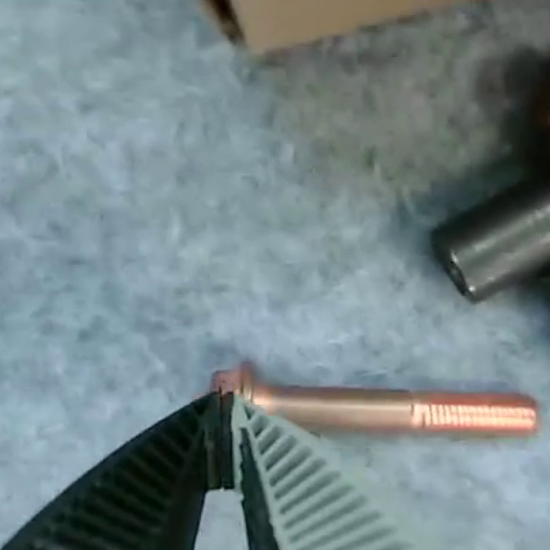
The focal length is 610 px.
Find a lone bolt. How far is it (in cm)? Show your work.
Pixel: (391, 412)
Endpoints: (215, 388), (538, 425)
Size in pixels = sqrt((538 - 215)^2 + (425 - 388)^2) = 325 px
Physical size: about 7.3 cm
Distance = focal length * physical size / size in pixels = 610 * 7.3 / 325 = 13.7 cm
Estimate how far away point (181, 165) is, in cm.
12.8
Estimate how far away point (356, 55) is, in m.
0.121
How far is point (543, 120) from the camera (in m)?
0.114
